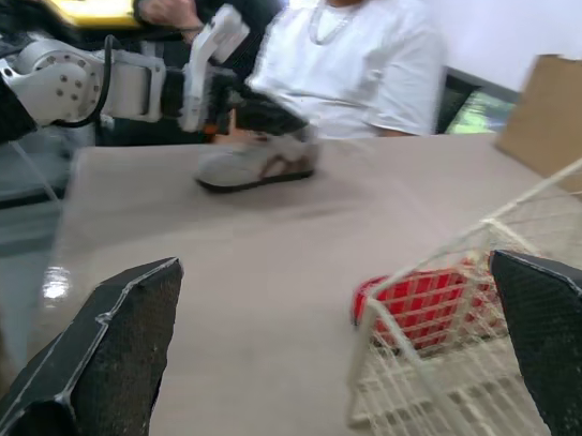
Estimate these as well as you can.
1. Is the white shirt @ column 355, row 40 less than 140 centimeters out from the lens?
yes
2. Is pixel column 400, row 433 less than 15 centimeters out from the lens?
no
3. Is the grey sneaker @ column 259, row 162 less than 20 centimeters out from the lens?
no
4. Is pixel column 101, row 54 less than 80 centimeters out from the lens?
yes
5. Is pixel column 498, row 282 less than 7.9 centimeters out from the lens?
no
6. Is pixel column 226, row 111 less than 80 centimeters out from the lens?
yes
